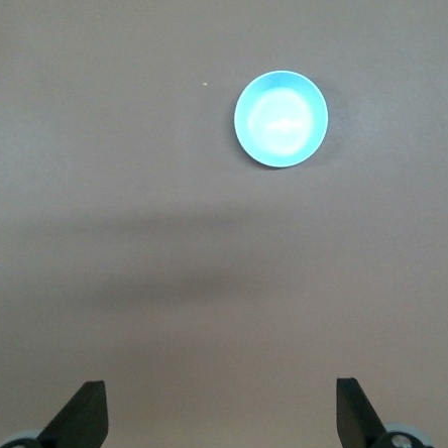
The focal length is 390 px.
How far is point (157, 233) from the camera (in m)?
0.581
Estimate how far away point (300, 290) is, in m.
0.586
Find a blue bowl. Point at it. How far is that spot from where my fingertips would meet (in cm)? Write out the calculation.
Where the fingertips would meet: pixel (222, 385), depth ≈ 16.4 cm
Blue bowl: pixel (282, 111), depth ≈ 53.5 cm
Ahead = object depth - fingertip depth = 53.5 - 16.4 = 37.1 cm
Right of the fingertips ≈ 5.8 cm
Down from the fingertips ≈ -24.1 cm
Total distance = √(ahead² + right² + down²) = √(37.1² + 5.8² + (-24.1)²) = 44.6 cm
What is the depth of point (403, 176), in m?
0.548
